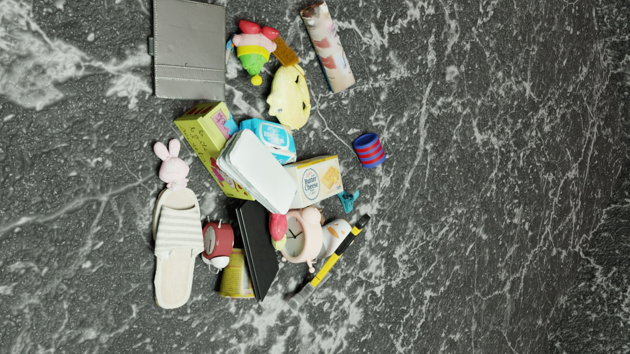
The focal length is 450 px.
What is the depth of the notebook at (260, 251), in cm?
107.9
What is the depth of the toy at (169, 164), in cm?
95.9
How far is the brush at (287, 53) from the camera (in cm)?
109.1
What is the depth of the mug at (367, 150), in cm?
133.3
